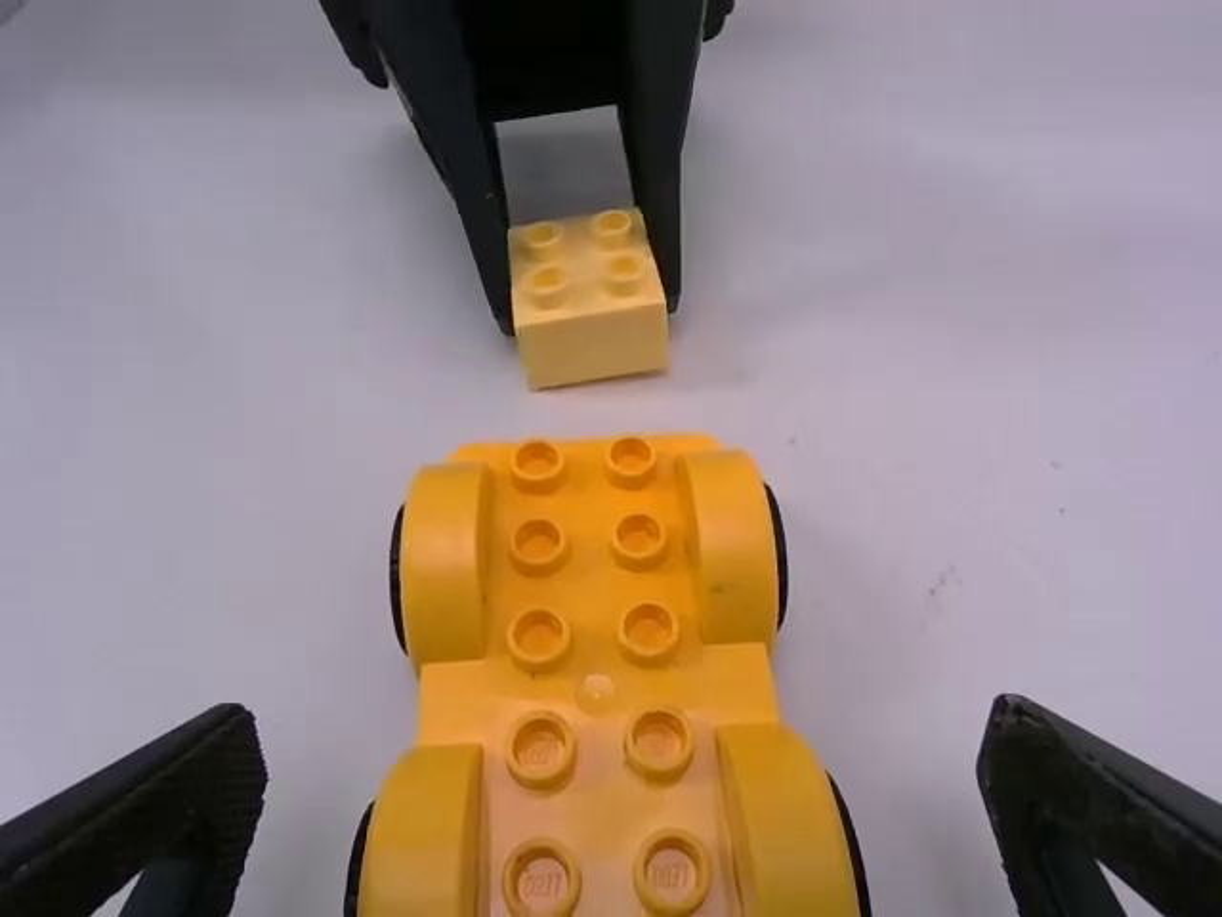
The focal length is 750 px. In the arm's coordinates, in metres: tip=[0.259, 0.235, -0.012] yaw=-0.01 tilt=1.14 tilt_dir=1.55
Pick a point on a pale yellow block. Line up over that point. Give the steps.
Pale yellow block: at (592, 346)
Where the gripper would land: (618, 759)
Gap right in the image ~ -0.005 m
Gap up in the image ~ 0.090 m
Image right, in the arm's axes = (cos(yaw), sin(yaw)) = (cos(-0.01), sin(-0.01)) = (1.000, -0.010)
Image up, in the arm's axes = (-sin(yaw), cos(yaw)) = (0.010, 1.000)
Move = gap right * image right + gap up * image up = -0.005 * (1.000, -0.010) + 0.090 * (0.010, 1.000) = (-0.004, 0.090) m
New position = tip + move = (0.259, 0.235) + (-0.004, 0.090) = (0.255, 0.325) m
Length of the move = sqrt((-0.004)**2 + 0.090**2) = 0.090 m
Lined up already (within 0.02 m)? 0.090 >= 0.02, so no
